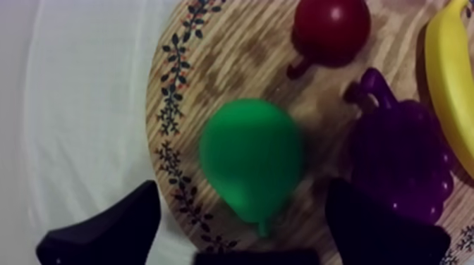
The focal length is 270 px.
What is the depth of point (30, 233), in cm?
32.7
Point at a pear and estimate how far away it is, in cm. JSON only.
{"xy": [250, 158], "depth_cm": 15.4}
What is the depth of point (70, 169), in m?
0.277
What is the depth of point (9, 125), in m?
0.285
